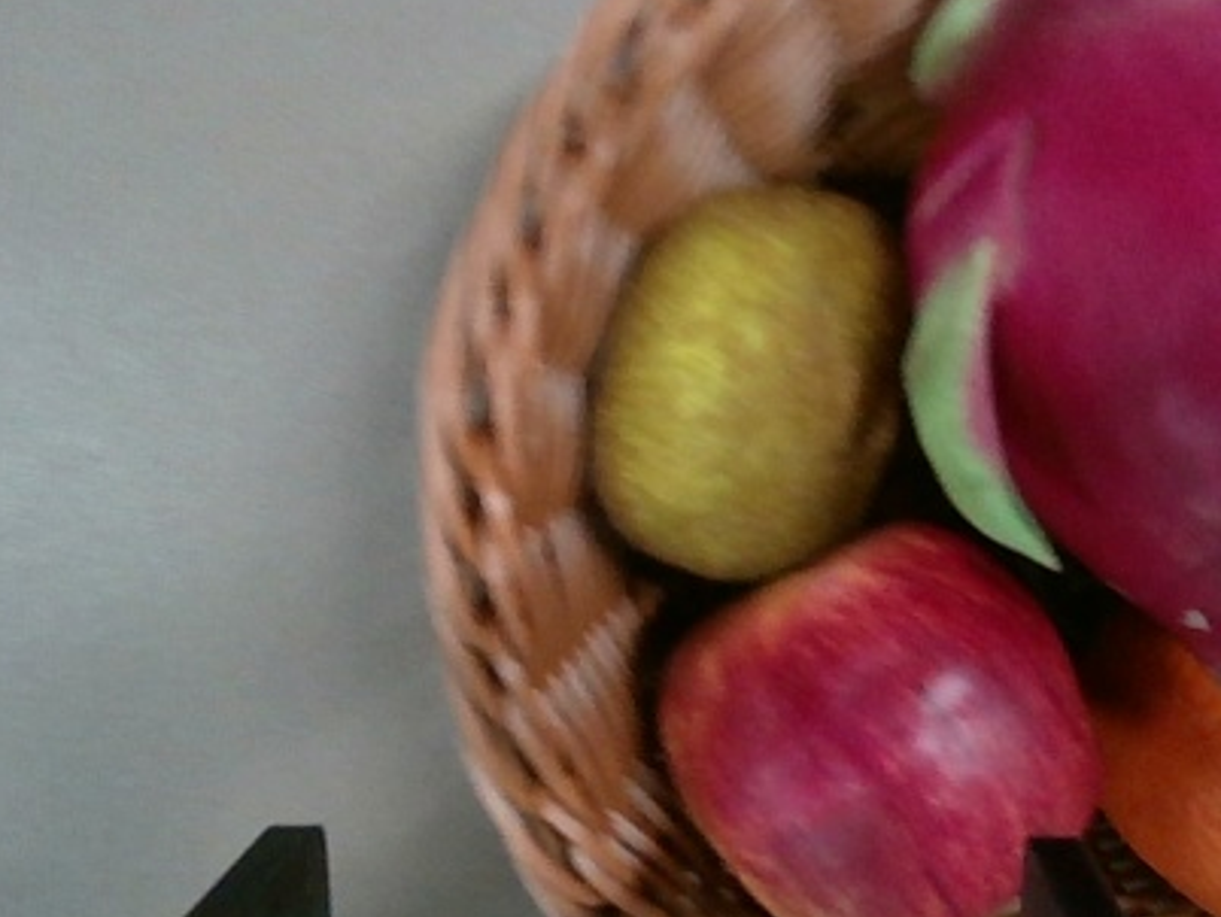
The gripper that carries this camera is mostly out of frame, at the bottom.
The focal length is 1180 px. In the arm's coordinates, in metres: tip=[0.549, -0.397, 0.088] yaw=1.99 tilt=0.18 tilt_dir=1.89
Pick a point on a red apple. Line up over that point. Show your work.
Red apple: pixel (873, 721)
Spot straight below the gripper: (650, 795)
Offset right in the image ≈ 0.032 m
Offset up in the image ≈ 0.020 m
Image right, in the arm's axes = (cos(yaw), sin(yaw)) = (cos(1.99), sin(1.99)) = (-0.407, 0.913)
Image up, in the arm's axes = (-sin(yaw), cos(yaw)) = (-0.913, -0.407)
Move = offset right * image right + offset up * image up = 0.032 * (-0.407, 0.913) + 0.020 * (-0.913, -0.407) = (-0.031, 0.021) m
Target = tip + move = (0.549, -0.397) + (-0.031, 0.021) = (0.518, -0.376) m
Length of the move = sqrt((-0.031)^2 + 0.021^2) = 0.037 m
Lined up before the move (within 0.02 m)? 0.037 >= 0.02, so no
